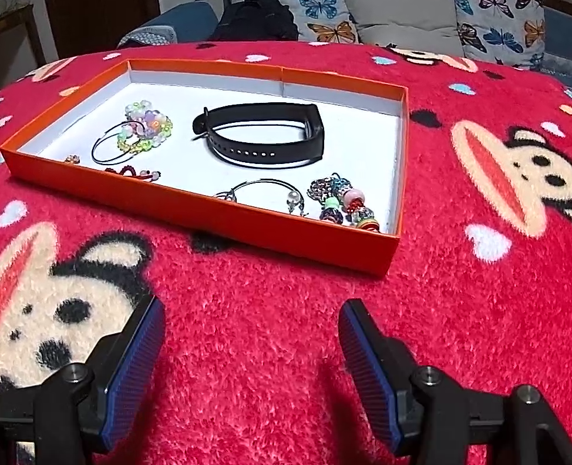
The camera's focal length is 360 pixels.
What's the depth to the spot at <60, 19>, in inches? 69.6 inches
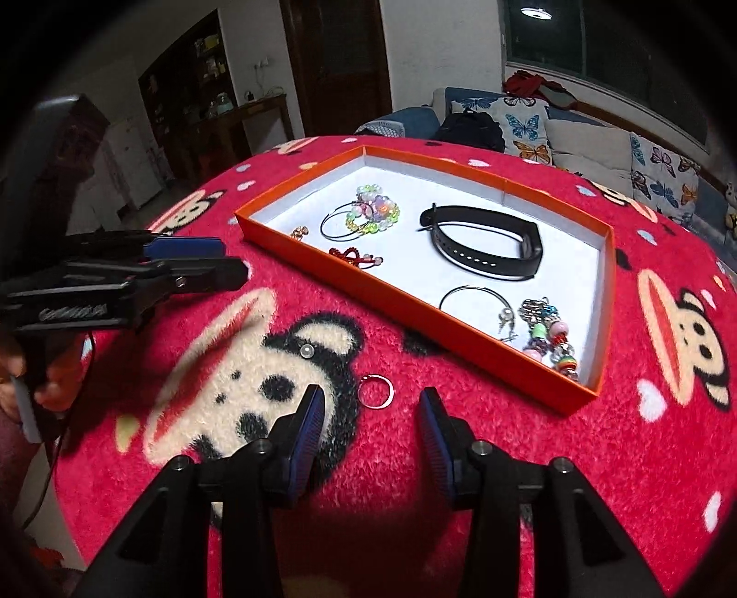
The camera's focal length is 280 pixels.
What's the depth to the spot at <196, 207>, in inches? 13.9 inches
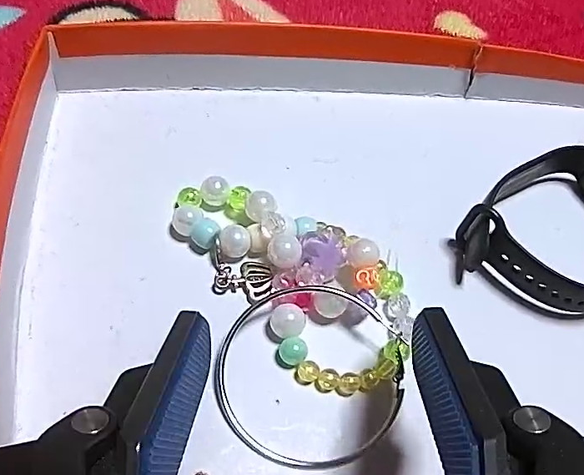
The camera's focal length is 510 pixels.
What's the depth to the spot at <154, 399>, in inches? 3.5 inches
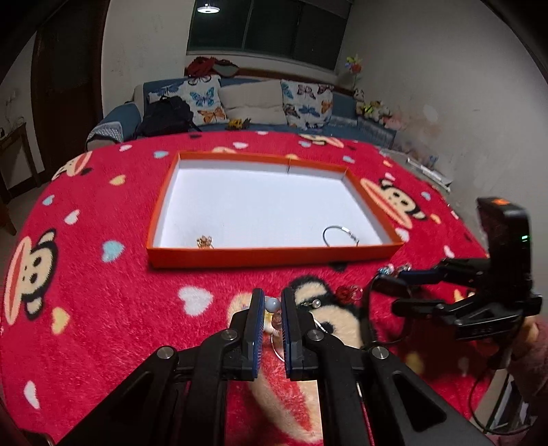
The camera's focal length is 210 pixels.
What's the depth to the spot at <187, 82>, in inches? 47.3 inches
